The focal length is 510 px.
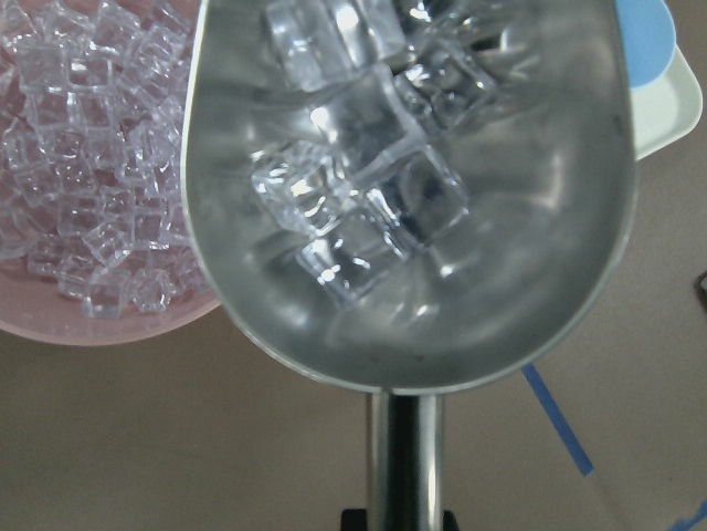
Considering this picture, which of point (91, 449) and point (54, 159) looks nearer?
point (54, 159)

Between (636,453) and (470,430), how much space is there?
12.8 centimetres

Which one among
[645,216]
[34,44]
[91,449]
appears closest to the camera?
[34,44]

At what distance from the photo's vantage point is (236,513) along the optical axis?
0.33m

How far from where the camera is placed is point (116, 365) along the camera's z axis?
1.075ft

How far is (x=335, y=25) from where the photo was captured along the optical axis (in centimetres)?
14.3

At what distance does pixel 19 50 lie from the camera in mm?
267

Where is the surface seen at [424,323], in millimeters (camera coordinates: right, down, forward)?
(18, 15, 133)

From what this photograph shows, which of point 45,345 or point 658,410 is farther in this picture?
point 658,410

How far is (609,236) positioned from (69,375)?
0.32 m

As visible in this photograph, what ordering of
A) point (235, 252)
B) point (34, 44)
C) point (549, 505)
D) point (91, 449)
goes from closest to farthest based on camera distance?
point (235, 252), point (34, 44), point (91, 449), point (549, 505)

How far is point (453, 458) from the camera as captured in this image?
352 mm

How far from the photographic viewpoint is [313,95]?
0.15m

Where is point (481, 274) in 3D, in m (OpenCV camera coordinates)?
(0.034, 0.003, 0.138)

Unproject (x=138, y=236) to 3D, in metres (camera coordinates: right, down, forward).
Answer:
(-0.119, -0.015, 0.282)

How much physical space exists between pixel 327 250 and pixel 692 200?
0.37 meters

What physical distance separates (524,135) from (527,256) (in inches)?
1.37

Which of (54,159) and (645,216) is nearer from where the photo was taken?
(54,159)

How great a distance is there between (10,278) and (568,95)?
0.932 ft

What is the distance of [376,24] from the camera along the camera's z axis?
144 mm

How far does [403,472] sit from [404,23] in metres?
0.12

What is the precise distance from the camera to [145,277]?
27.6cm

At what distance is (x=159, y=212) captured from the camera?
28.4cm
